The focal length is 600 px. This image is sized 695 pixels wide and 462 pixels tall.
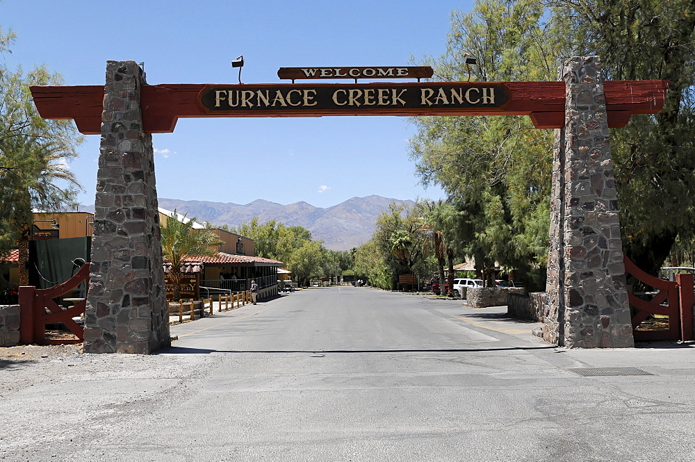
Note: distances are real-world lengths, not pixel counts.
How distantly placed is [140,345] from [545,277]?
16783 millimetres

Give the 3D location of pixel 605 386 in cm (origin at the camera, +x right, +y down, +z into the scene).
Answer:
(362, 218, 835)

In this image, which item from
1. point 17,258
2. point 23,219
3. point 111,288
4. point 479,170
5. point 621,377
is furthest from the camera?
point 17,258

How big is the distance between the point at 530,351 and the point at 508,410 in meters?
5.36

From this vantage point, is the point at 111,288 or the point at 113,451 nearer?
the point at 113,451

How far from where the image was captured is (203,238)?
34.7 metres

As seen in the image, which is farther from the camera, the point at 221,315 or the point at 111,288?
the point at 221,315

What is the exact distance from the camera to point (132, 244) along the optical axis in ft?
40.1

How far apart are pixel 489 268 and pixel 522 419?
30.8 m

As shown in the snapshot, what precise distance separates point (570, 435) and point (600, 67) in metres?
9.32

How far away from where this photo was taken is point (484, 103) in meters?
12.8

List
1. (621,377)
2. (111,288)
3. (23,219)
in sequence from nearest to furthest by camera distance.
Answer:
(621,377) < (111,288) < (23,219)

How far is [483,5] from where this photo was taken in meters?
26.2

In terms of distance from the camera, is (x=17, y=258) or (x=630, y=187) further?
(x=17, y=258)

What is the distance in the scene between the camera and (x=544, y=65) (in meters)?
18.1

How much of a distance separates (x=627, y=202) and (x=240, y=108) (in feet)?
32.9

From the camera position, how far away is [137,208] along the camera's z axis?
1236 centimetres

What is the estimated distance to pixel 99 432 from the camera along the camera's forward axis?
245 inches

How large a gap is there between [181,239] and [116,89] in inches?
792

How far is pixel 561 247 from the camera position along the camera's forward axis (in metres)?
12.9

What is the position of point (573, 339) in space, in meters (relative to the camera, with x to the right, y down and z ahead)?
(4.59, 2.21, 12.12)

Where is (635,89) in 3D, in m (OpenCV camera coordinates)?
(6.12, -3.01, 12.66)

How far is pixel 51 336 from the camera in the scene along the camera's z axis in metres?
15.4
